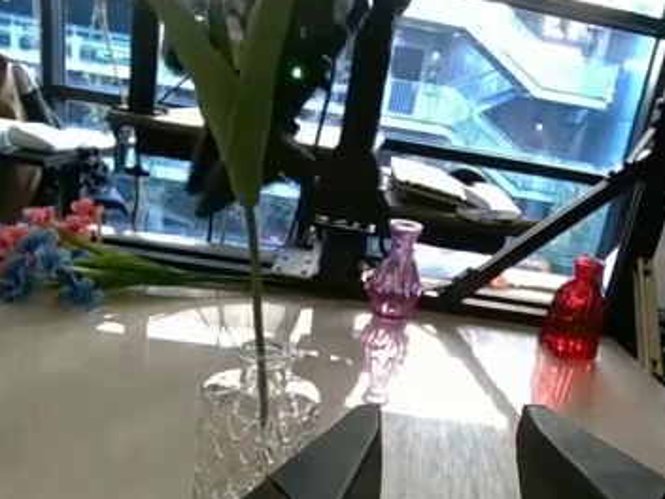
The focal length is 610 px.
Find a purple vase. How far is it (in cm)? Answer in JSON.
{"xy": [393, 284], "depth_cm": 72.5}
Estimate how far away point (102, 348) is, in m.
0.529
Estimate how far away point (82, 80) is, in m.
2.738
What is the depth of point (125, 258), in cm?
69.6
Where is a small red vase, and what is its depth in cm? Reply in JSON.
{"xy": [569, 337], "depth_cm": 71.5}
